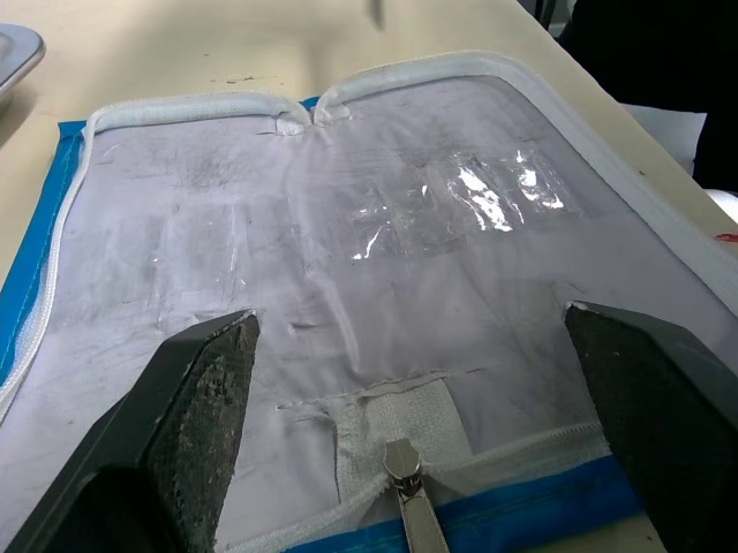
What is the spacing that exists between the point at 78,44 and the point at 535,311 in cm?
26.8

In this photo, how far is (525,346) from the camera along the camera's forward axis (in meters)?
0.103

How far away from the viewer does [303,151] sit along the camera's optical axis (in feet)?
0.515

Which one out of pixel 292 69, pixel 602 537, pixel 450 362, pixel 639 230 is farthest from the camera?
pixel 292 69

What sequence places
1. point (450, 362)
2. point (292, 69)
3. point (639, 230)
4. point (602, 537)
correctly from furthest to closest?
point (292, 69), point (639, 230), point (450, 362), point (602, 537)

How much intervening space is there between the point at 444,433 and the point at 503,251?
0.053 meters

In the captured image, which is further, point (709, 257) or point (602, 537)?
point (709, 257)

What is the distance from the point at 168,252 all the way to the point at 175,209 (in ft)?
0.063

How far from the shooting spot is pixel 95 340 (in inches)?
4.37

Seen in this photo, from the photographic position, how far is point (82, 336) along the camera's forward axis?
0.112 m

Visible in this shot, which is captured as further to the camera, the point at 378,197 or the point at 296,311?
the point at 378,197

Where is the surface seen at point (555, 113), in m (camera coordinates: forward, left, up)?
(0.161, -0.066, 0.058)

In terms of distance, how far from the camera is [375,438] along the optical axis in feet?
0.301

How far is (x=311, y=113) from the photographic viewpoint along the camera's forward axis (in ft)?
0.568

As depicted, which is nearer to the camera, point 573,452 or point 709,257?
point 573,452

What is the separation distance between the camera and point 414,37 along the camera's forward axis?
227mm

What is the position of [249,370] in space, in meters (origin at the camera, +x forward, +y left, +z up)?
(0.097, 0.025, -0.020)

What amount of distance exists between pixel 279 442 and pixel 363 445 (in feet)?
0.056

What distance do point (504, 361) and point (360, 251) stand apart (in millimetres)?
47

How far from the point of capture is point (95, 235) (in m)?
0.135

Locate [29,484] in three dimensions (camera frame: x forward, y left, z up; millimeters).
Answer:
(89, 67, -41)

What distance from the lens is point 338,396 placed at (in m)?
0.098
